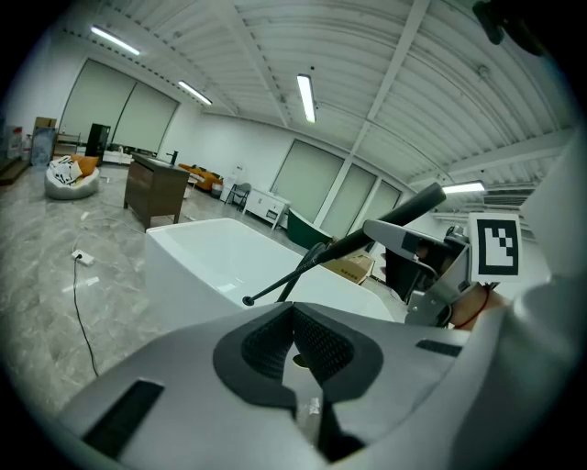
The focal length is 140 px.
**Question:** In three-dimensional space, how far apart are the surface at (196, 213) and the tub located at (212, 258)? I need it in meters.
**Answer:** approximately 2.02 metres

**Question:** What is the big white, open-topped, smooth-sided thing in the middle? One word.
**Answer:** Bathtub

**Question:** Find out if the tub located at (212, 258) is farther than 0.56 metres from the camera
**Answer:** yes

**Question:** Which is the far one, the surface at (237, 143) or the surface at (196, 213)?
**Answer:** the surface at (237, 143)

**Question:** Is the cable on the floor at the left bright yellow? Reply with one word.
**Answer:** Black

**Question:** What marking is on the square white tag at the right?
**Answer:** A black-and-white pixelated marker pattern

